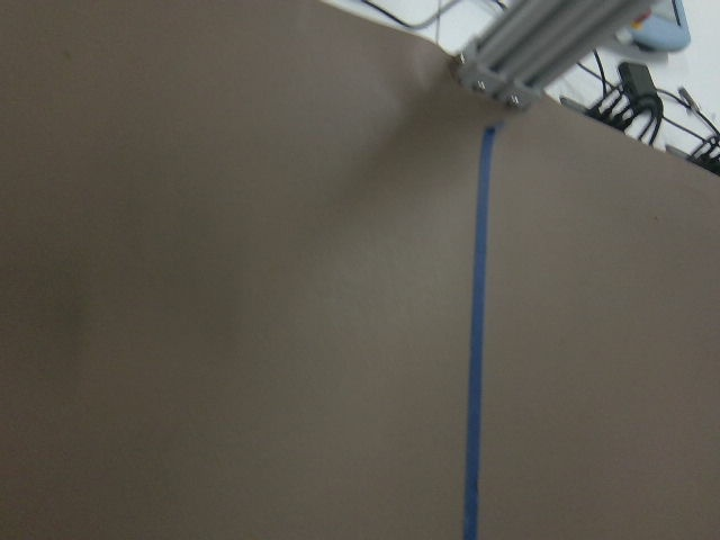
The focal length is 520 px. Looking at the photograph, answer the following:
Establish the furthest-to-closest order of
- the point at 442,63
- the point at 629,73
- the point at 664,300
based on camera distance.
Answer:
1. the point at 629,73
2. the point at 664,300
3. the point at 442,63

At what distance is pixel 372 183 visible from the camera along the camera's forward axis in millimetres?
343

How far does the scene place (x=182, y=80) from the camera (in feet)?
1.014

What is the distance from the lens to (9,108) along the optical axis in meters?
0.264

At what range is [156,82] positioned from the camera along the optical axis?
0.990ft

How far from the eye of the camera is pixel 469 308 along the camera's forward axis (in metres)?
0.347

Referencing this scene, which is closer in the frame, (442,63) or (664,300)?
(442,63)

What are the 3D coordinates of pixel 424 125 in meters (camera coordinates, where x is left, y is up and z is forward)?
(-0.046, 0.106, 0.377)

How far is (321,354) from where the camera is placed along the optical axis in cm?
29.4

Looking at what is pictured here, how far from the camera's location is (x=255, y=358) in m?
0.278

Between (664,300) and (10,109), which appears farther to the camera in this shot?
(664,300)

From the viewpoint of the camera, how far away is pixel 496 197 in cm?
38.5

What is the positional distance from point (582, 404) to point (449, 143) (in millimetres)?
207

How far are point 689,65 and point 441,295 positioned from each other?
69.6cm

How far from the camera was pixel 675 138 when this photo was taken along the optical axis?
2.282 feet

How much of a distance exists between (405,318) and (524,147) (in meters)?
0.187

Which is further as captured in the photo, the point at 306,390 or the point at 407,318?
the point at 407,318

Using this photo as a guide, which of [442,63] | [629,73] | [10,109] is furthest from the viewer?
[629,73]

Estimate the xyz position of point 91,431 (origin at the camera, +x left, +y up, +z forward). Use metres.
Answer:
(0.122, -0.072, 0.238)

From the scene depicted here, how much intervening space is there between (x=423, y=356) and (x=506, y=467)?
86mm

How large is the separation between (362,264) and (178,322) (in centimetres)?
11.3

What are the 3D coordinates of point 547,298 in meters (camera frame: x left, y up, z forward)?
(-0.135, -0.018, 0.378)

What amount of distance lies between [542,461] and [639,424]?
9.8cm
